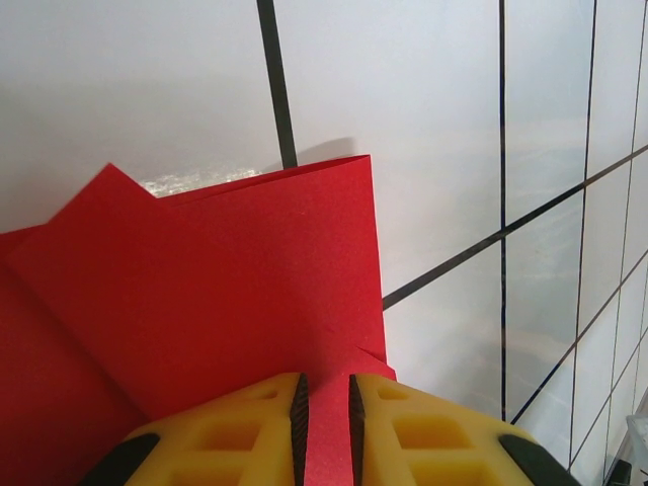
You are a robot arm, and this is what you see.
Estimate depth: the paper @ (234, 294).
Maybe 0.080 metres.
Tell me whether point (124, 285) is closer to the camera than point (505, 110).
yes
depth from camera for point (230, 294)
0.079 metres from the camera.
Which is the more faraway one, point (454, 342) or point (539, 176)?
The farther one is point (539, 176).
Distance of point (454, 342) relative to the paper @ (234, 294)?
I'd say 0.096 metres.
Depth to point (497, 385), please.
Maybe 0.177 metres.
how far is it point (497, 385) to point (230, 294)
Somewhere around 0.147 metres.
I need the actual distance from point (124, 285) to point (539, 176), not the on-screen one.
They're about 0.175 metres apart.
